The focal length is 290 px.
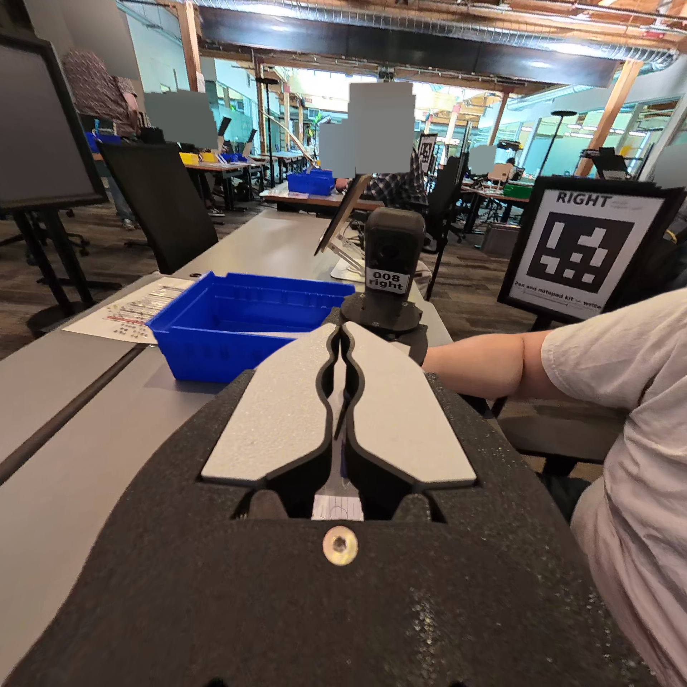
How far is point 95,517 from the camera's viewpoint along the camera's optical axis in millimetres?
274

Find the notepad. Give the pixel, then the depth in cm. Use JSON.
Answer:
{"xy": [336, 511], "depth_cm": 30.0}

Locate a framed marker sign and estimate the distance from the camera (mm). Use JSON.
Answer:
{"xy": [579, 245], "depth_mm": 638}

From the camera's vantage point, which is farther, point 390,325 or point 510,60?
point 510,60

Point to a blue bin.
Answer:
(242, 327)

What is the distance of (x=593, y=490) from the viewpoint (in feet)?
1.30

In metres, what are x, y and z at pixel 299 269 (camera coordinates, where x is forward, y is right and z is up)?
(0.974, -0.148, 0.251)

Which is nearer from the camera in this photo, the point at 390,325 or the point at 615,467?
the point at 390,325

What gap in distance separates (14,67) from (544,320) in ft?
4.26

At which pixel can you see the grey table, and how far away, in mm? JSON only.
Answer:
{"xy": [73, 464], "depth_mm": 314}

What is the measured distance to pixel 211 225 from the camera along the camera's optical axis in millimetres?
1406

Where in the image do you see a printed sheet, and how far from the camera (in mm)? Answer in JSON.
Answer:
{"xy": [130, 312], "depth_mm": 583}

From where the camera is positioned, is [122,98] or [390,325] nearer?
[390,325]

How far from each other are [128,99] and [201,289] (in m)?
3.60

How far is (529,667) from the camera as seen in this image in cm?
3.8

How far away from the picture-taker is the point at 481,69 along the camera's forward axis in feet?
14.98

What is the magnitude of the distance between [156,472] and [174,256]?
1.27 metres

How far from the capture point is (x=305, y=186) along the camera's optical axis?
74.14 inches

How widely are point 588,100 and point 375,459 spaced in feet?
25.28

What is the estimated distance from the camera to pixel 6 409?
0.37 meters

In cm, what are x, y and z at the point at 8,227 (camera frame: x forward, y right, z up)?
(304.1, -353.6, 122.9)

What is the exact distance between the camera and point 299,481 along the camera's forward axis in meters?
0.07
